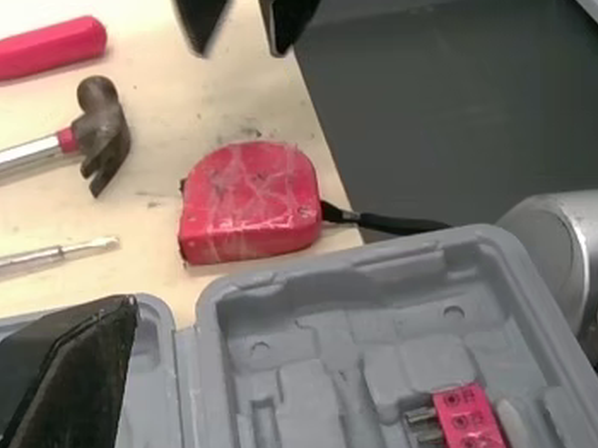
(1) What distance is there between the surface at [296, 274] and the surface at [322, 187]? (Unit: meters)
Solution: roughly 0.073 m
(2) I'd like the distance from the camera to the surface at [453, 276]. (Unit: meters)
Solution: roughly 0.235 m
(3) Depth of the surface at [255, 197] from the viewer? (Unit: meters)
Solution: roughly 0.271 m
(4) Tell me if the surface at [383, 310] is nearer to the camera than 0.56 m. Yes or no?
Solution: yes
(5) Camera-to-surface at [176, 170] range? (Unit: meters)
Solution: roughly 0.317 m
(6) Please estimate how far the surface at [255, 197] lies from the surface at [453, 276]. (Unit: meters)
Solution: roughly 0.086 m
